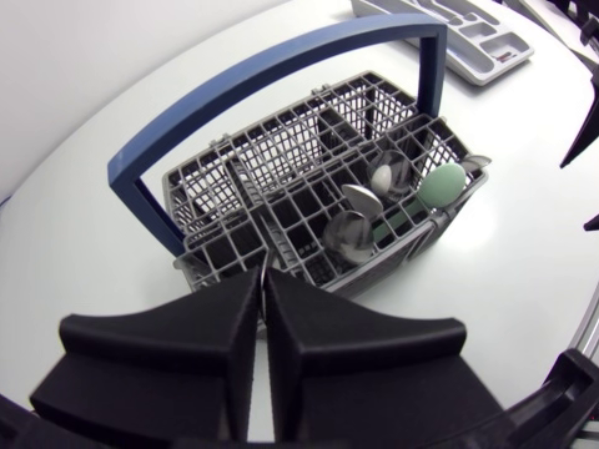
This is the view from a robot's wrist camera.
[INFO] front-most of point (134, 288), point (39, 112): Point (134, 288).
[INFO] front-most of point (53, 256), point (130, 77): Point (53, 256).
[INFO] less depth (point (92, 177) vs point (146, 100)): Point (92, 177).
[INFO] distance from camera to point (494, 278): 28.0 centimeters.
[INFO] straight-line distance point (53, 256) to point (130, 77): 47.9 centimeters.
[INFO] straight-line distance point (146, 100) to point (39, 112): 31.9 centimeters.
